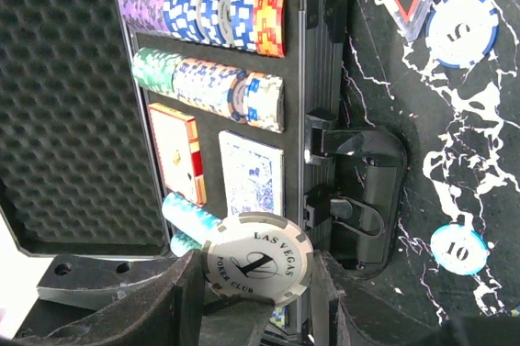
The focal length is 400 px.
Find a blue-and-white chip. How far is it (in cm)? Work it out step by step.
Location: (461, 29)
Opposite edges: (427, 24), (496, 35)
Apparent size = √((496 - 427)² + (35 - 24)²) = 70 px
True size ≈ 3.9 cm
Distance from the camera = focal length × true size / apparent size = 400 × 3.9 / 70 = 22.3 cm
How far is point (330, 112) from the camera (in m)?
0.285
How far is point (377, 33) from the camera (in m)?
0.260
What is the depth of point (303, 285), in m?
0.137
